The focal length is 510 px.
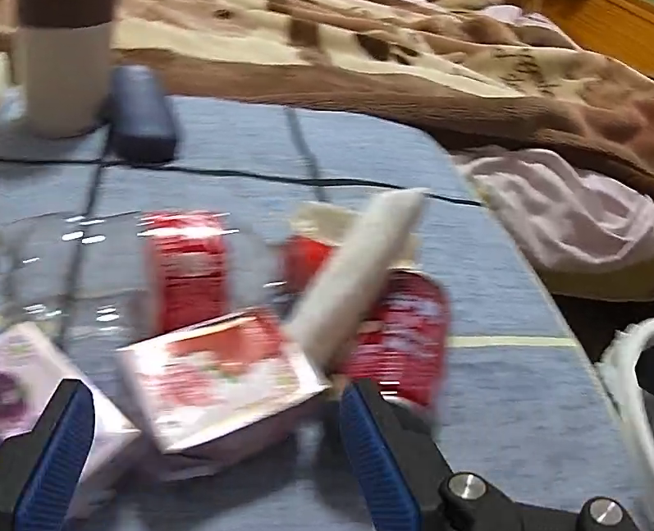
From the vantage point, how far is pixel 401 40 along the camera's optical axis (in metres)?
0.975

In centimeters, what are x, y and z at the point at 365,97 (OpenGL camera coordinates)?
(5.2, 20.2, -58.9)

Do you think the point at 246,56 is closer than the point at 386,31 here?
Yes

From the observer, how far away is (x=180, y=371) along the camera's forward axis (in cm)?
18.0

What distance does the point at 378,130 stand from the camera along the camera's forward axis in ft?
1.592

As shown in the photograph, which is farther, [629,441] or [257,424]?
[629,441]

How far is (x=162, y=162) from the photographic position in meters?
0.348

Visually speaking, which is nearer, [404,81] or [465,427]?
[465,427]

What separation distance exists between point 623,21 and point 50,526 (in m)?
1.997

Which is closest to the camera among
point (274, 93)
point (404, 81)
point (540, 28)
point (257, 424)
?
point (257, 424)

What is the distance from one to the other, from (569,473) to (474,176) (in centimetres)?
47.3

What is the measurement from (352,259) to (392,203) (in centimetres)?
3.2

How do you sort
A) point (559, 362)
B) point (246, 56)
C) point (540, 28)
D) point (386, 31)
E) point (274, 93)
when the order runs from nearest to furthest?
point (559, 362) < point (274, 93) < point (246, 56) < point (386, 31) < point (540, 28)

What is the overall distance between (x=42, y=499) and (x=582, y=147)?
2.779ft

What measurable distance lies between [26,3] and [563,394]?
1.444 feet

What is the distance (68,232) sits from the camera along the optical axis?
26.8cm

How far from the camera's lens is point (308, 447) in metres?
0.211

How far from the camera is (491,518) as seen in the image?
72 millimetres

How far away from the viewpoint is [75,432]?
0.091m

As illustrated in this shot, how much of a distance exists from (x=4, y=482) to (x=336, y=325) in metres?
0.163

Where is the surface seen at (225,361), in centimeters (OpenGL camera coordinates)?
(-3.9, -3.8, -19.3)

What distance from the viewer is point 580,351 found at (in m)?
0.313

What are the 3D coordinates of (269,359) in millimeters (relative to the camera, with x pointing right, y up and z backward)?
(-23, -38, -201)
